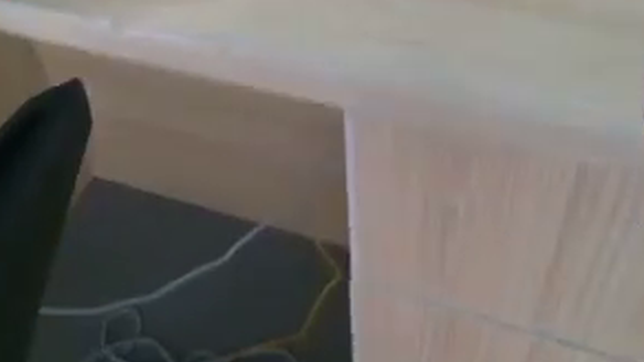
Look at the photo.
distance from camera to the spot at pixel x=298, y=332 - 1.3 m.
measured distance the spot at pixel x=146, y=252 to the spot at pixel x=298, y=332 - 0.4 m.
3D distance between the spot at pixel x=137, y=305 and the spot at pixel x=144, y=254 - 0.1 m.
